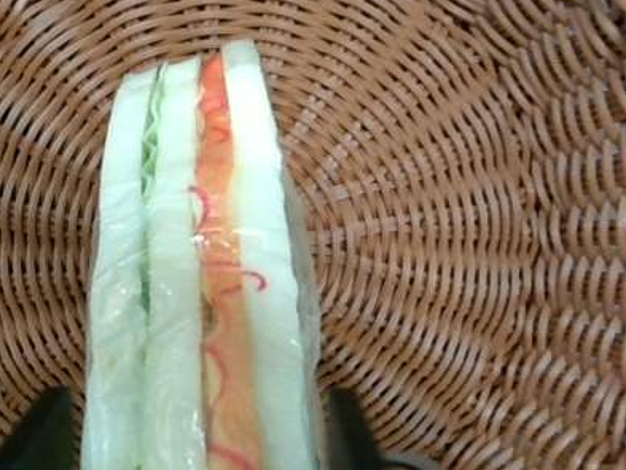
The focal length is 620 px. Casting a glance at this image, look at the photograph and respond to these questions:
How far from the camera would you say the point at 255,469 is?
121 mm

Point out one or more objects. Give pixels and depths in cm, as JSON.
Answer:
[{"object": "basket", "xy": [532, 142], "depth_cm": 22.8}, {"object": "sandwich", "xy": [198, 285], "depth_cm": 13.8}]

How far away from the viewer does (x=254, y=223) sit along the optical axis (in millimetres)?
146

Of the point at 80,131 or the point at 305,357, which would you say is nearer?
the point at 305,357

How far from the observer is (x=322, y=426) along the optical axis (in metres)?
0.145

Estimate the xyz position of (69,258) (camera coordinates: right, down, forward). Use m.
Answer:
(-0.089, 0.009, 0.217)

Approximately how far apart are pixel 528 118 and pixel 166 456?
0.172 meters

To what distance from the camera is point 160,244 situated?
143 mm

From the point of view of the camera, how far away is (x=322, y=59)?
0.710ft

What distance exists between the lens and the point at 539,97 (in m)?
0.219

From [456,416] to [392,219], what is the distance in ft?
0.257

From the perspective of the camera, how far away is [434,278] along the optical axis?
0.228 m

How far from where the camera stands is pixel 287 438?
0.126m

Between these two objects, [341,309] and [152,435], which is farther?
[341,309]

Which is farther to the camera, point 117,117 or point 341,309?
point 341,309

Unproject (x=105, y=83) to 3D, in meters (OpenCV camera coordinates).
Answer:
(-0.074, -0.054, 0.212)

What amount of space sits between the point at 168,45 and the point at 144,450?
14.3cm

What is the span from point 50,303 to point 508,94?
0.595 feet
